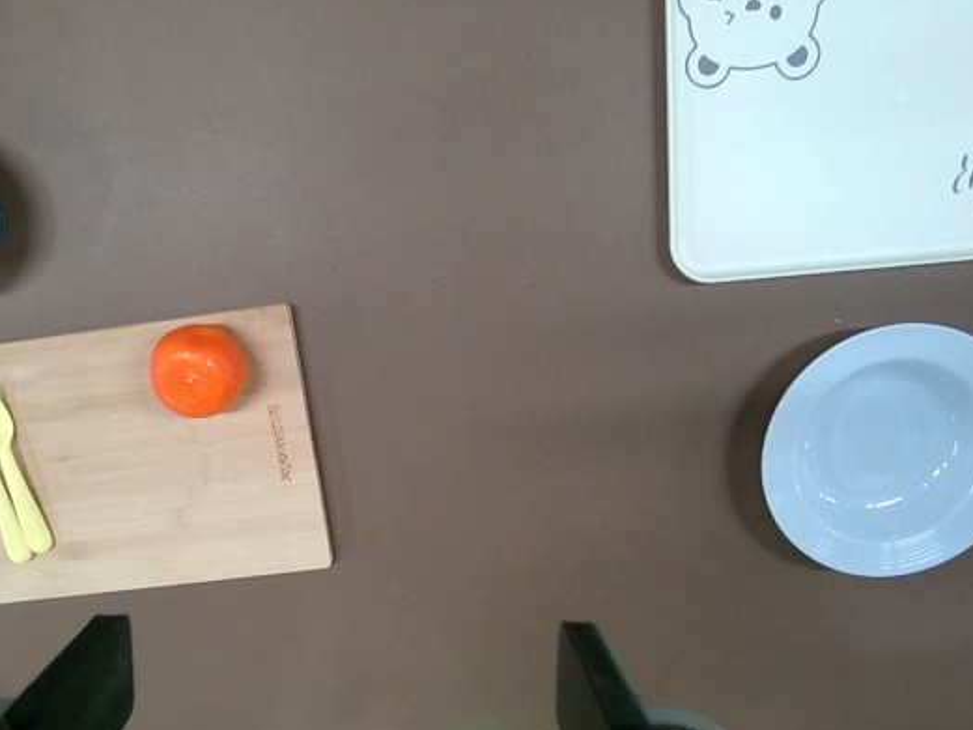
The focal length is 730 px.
What is the distance that the fingertips are from the orange at <197, 361>?
A) 42.4 cm
B) 28.0 cm
C) 64.2 cm
Answer: A
